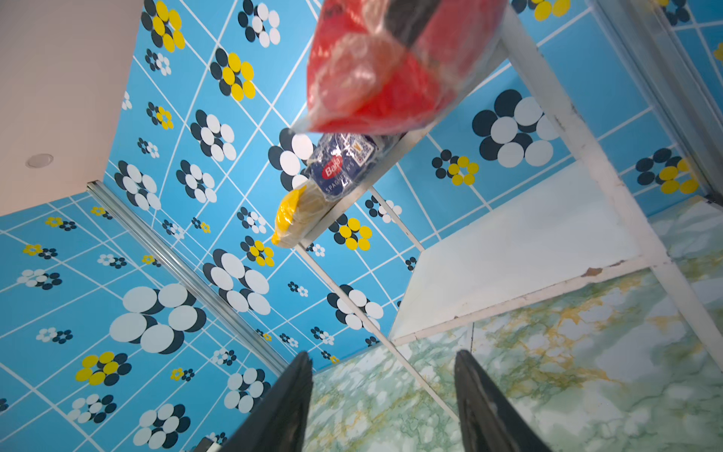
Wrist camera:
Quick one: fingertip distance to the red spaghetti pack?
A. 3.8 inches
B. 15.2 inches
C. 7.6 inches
A
